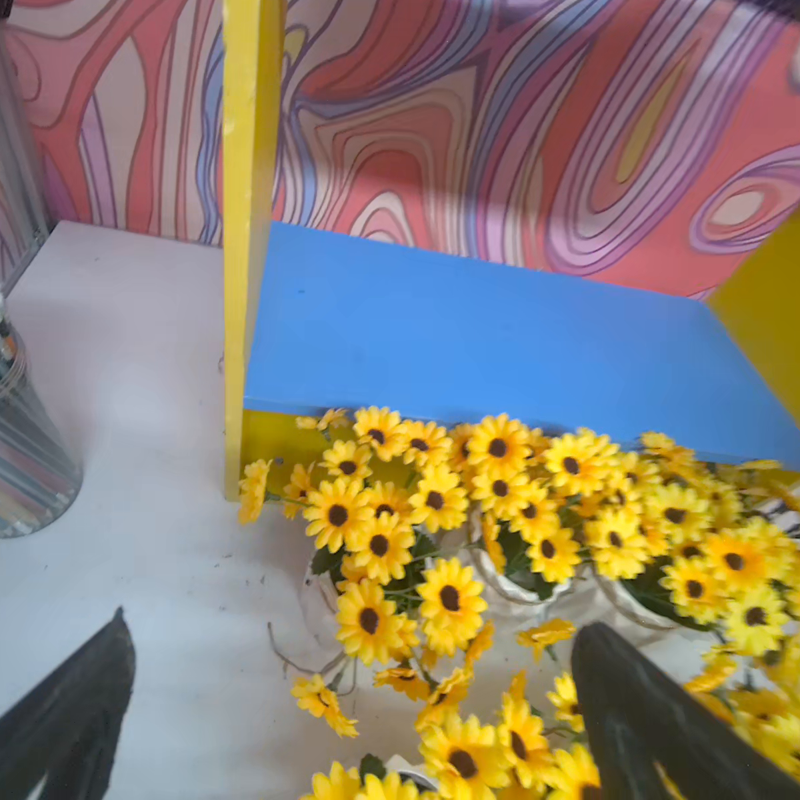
Can you tell whether the sunflower at pixel (336, 512) is broader than 2 centimetres? True or false? -> True.
If I'm looking through this camera, how far away is the blue board? -> 36.8 centimetres.
If you stretched a string from the sunflower at pixel (336, 512) straight to the blue board at pixel (443, 337), how long would it be? -> 18.4 centimetres.
